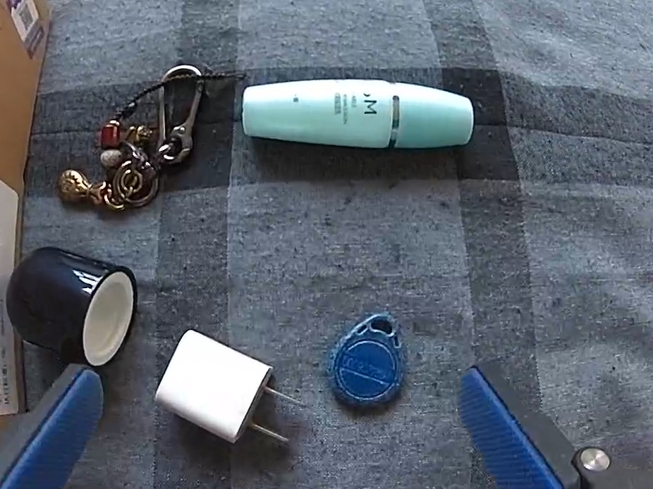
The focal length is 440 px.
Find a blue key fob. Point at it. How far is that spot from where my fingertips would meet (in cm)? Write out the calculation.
Where the fingertips would meet: at (287, 362), depth ≈ 12.9 cm
Blue key fob: at (368, 370), depth ≈ 14.2 cm
Forward = object depth - fingertip depth = 14.2 - 12.9 = 1.3 cm
Right of the fingertips ≈ 2.8 cm
Down from the fingertips ≈ 0.7 cm
Distance = √(forward² + right² + down²) = √(1.3² + 2.8² + 0.7²) = 3.2 cm
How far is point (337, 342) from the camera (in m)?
0.148
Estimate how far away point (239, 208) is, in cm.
16.1
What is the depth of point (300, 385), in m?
0.145
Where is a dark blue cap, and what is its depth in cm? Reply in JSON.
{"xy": [71, 314], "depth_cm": 12.3}
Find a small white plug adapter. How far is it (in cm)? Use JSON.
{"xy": [217, 395], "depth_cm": 12.6}
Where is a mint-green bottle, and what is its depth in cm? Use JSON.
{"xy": [359, 113], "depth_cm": 14.9}
